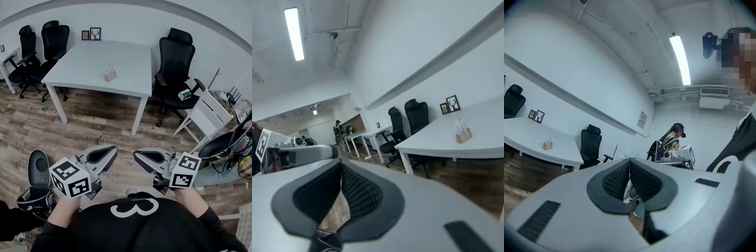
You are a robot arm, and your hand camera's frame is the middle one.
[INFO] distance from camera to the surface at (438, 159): 1.82 m
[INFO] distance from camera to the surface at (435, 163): 1.84 m
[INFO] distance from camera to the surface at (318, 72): 2.77 m
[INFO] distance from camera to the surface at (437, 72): 1.40 m
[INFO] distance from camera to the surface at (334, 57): 2.54 m
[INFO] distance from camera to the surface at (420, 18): 1.01 m
